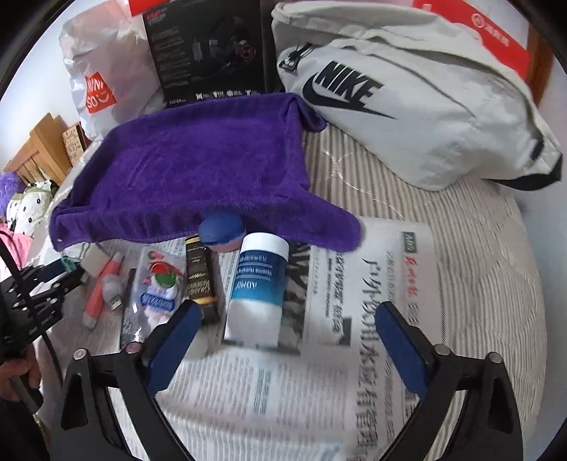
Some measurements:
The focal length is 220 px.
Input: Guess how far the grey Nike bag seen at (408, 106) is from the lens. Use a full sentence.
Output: The distance between the lens and the grey Nike bag seen at (408, 106) is 156 millimetres.
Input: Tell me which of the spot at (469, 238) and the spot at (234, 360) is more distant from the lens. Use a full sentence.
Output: Comparing the spot at (234, 360) and the spot at (469, 238), the more distant object is the spot at (469, 238).
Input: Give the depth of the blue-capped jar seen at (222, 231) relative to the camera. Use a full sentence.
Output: The camera's distance to the blue-capped jar seen at (222, 231) comes out to 153 millimetres.
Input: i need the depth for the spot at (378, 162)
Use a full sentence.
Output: From where the picture was taken, the spot at (378, 162) is about 237 millimetres away.
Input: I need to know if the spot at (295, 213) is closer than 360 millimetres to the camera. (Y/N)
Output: Y
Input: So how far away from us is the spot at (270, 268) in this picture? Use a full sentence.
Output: From the lens, the spot at (270, 268) is about 140 millimetres away.
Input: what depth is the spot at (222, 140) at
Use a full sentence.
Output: The camera is separated from the spot at (222, 140) by 250 millimetres.
